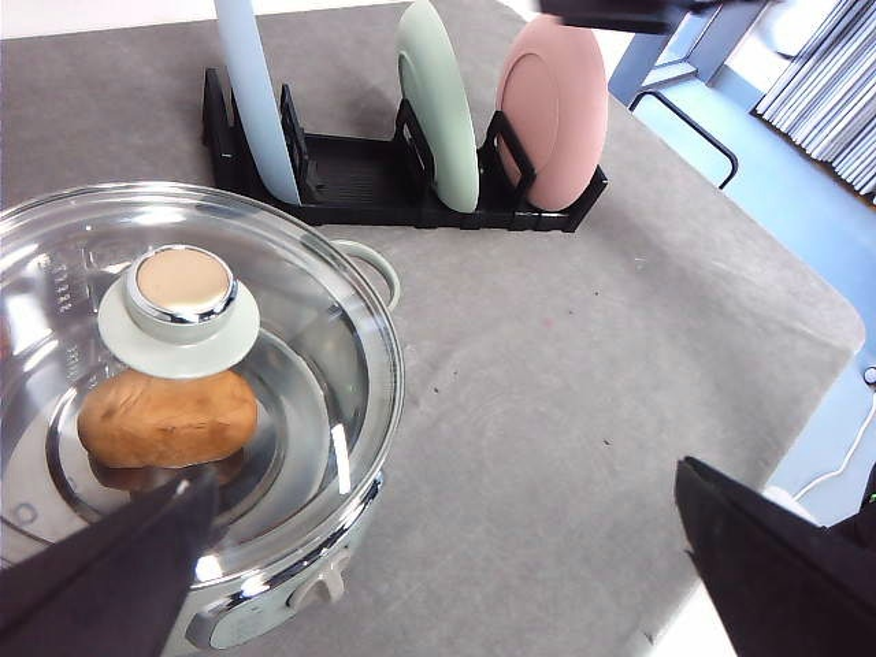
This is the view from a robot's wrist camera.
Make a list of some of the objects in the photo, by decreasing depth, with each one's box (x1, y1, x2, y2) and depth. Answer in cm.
- black dish rack: [203, 68, 608, 233]; 64.8 cm
- pink plate: [497, 15, 608, 211]; 59.7 cm
- glass pot lid: [0, 183, 404, 586]; 43.9 cm
- brown bread roll: [78, 370, 257, 468]; 33.7 cm

